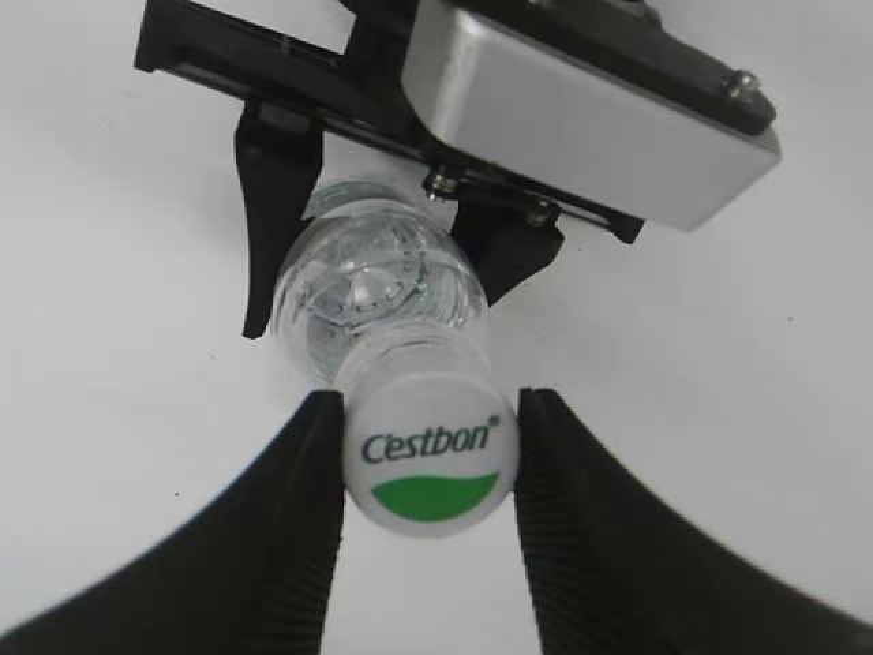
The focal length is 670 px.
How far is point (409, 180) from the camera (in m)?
0.28
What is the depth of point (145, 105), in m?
0.25
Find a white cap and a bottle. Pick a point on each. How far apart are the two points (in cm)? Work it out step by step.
White cap: pixel (431, 429), depth ~ 10.9 cm
Bottle: pixel (379, 310), depth ~ 16.7 cm
Offset across the image ~ 2.3 cm
Depth offset = 16.7 - 10.9 = 5.8 cm
Straight-line distance = sqrt(offset across the image**2 + depth offset**2) = sqrt(2.3**2 + 5.8**2) = 6.2 cm
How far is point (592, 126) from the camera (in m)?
0.12
